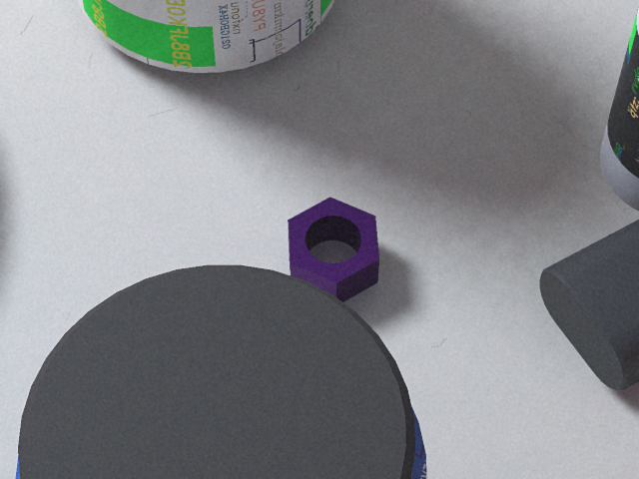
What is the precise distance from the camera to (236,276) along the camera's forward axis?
33.5cm

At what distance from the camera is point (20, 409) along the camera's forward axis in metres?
0.43

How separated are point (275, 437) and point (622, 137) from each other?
0.18 m

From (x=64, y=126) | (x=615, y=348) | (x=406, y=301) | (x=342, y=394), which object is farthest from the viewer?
(x=64, y=126)

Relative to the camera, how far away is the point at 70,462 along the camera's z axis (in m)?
0.31

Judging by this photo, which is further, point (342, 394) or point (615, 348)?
point (615, 348)

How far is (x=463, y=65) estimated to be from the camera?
1.637ft

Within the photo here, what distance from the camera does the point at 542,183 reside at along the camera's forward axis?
0.47m

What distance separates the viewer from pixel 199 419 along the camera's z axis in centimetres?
31.7

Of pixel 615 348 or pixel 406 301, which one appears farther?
pixel 406 301

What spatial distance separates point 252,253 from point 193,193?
29 mm

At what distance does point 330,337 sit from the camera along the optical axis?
327 millimetres

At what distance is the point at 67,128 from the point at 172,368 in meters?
0.18

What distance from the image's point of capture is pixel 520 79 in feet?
1.63

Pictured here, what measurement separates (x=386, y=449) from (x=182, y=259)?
0.524ft

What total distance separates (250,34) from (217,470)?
0.20 metres

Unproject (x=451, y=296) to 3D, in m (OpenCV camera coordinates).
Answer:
(0.039, 0.017, 0.453)

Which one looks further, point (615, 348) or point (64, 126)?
point (64, 126)

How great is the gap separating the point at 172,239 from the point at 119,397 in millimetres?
147

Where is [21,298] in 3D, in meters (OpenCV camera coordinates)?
(-0.087, 0.017, 0.452)

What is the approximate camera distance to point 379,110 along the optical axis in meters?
0.49

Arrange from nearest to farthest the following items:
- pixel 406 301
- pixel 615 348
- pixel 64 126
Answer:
pixel 615 348, pixel 406 301, pixel 64 126

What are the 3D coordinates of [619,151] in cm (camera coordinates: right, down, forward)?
(8.9, -2.6, 45.8)
